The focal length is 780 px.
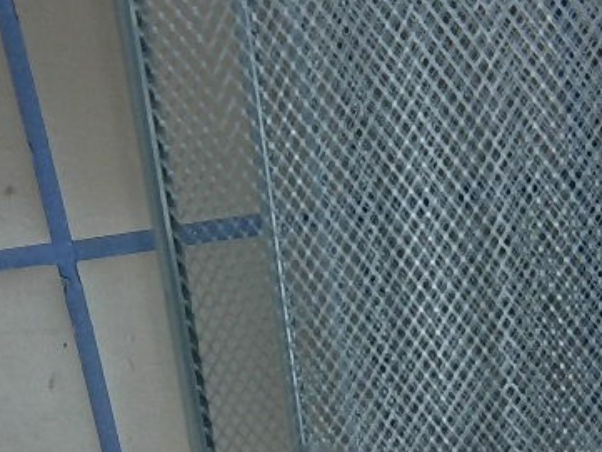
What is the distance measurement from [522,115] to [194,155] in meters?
0.144

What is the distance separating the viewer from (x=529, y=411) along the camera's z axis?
0.337 meters

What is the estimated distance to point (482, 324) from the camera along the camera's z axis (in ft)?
1.092

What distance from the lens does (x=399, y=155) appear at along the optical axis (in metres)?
0.327

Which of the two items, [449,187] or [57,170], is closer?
[449,187]

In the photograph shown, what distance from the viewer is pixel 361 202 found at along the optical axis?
0.335 meters

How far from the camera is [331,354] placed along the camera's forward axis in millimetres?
353

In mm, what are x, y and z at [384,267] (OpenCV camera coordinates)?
(36, 18, 338)

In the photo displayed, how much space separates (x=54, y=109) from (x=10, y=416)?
0.157m

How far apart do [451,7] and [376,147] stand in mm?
63

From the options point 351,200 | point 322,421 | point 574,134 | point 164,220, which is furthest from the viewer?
point 322,421

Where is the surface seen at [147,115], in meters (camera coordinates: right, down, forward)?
(-0.037, -0.026, 0.190)

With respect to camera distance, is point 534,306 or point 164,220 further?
point 534,306

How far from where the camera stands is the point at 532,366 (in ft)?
1.091

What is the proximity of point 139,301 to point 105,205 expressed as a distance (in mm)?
48

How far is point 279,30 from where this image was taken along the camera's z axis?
1.085 ft

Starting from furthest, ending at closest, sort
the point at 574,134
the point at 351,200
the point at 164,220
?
the point at 351,200, the point at 574,134, the point at 164,220

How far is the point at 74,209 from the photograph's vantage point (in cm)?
36.6

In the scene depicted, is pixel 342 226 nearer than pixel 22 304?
Yes

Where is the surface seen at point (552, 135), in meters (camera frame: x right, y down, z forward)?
(0.102, -0.037, 0.315)

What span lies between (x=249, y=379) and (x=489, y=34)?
0.190 metres

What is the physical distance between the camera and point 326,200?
34.0cm

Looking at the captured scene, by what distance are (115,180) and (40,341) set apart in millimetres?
90
